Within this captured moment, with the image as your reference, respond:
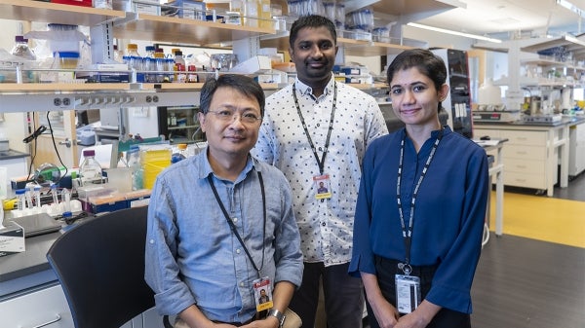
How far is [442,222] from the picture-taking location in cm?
129

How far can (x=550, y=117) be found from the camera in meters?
5.58

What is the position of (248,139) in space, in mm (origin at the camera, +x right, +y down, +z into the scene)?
(-126, -69, 1293)

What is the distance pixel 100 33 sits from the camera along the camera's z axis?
1.99 m

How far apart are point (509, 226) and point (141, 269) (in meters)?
4.07

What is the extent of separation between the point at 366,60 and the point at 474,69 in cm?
758

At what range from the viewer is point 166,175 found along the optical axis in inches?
51.3

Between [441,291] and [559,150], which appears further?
[559,150]

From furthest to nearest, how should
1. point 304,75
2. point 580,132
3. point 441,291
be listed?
point 580,132 > point 304,75 > point 441,291

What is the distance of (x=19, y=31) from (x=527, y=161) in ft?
18.8

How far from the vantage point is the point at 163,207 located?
4.12ft

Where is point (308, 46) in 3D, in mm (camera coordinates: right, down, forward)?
(58, -428, 1657)

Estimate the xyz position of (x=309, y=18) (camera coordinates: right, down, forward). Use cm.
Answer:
(6, -53, 167)

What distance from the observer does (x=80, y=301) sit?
1.14 metres

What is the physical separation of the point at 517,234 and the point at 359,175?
3.22 m

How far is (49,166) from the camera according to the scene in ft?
7.61

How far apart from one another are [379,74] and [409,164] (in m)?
2.10

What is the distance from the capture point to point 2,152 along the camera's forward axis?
4215mm

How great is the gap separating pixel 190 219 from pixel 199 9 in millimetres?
1218

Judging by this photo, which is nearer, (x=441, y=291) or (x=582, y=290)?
(x=441, y=291)

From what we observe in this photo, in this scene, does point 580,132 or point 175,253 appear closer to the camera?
point 175,253

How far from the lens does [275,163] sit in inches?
67.6

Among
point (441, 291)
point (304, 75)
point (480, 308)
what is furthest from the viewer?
point (480, 308)
